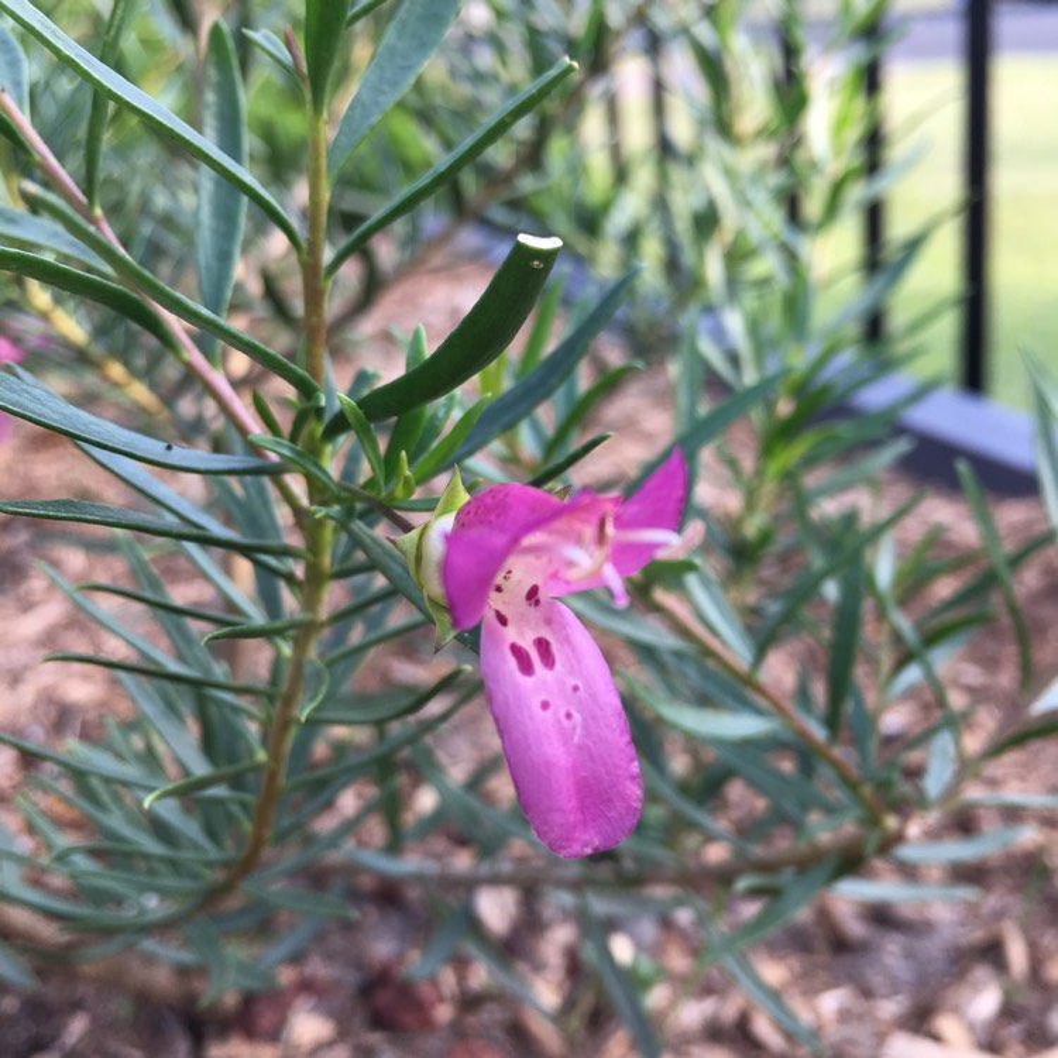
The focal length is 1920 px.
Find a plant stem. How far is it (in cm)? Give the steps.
Pixel: (312, 532)
Edge pixels: (233, 888), (323, 114)
Span in the image = √((323 - 233)² + (888 - 114)²) = 779 px
Real span ≈ 8.3 cm
Distance from the camera = focal length × real span / span in the image = 1920 × 8.3 / 779 = 20.5 cm
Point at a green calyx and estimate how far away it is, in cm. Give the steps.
Pixel: (433, 555)
Edge pixels: (436, 648), (453, 469)
Span in the image = √((453 - 436)² + (648 - 469)²) = 180 px
Real span ≈ 1.6 cm
Distance from the camera = focal length × real span / span in the image = 1920 × 1.6 / 180 = 17.1 cm
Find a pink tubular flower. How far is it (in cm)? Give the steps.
Pixel: (557, 645)
Edge pixels: (549, 493), (566, 854)
Span in the image = √((566 - 549)² + (854 - 493)²) = 361 px
Real span ≈ 3.0 cm
Distance from the camera = focal length × real span / span in the image = 1920 × 3.0 / 361 = 16.0 cm
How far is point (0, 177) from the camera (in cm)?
23.9
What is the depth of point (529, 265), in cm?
16.2
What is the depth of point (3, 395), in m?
0.169
